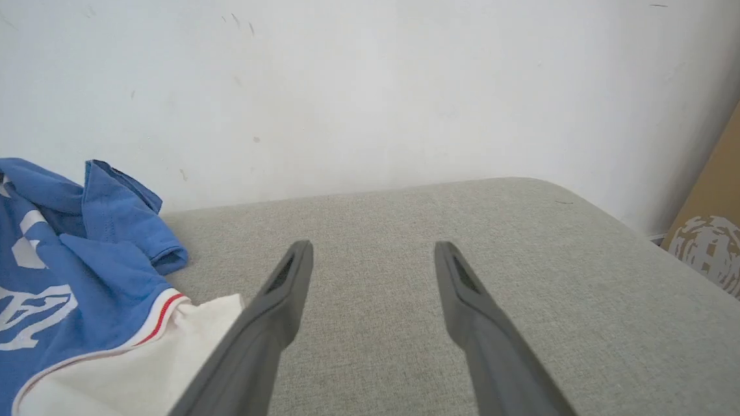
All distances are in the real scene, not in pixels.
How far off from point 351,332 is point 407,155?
0.386 meters

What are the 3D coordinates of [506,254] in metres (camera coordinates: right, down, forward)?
(0.122, 0.042, 0.287)

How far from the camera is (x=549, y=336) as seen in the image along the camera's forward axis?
0.686ft

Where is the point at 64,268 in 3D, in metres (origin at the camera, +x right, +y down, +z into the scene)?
(-0.232, 0.046, 0.239)

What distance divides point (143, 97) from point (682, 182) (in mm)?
1033

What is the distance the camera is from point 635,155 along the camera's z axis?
62.1 centimetres

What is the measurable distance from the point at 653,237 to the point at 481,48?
2.196 feet

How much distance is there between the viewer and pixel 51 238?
0.833ft

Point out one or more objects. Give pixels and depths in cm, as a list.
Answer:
- garment (25,287): 25.3 cm

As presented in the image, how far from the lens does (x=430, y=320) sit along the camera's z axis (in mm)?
222

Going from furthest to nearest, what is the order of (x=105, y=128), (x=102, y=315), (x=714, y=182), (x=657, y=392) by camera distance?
(x=714, y=182)
(x=105, y=128)
(x=102, y=315)
(x=657, y=392)

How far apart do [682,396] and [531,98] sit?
467mm

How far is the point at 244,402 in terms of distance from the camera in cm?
6.3

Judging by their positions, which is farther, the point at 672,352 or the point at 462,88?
the point at 462,88

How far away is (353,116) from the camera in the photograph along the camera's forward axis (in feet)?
1.645

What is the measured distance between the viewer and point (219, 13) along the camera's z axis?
0.409 metres

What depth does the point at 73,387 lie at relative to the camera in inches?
6.63

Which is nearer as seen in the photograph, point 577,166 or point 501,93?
point 501,93
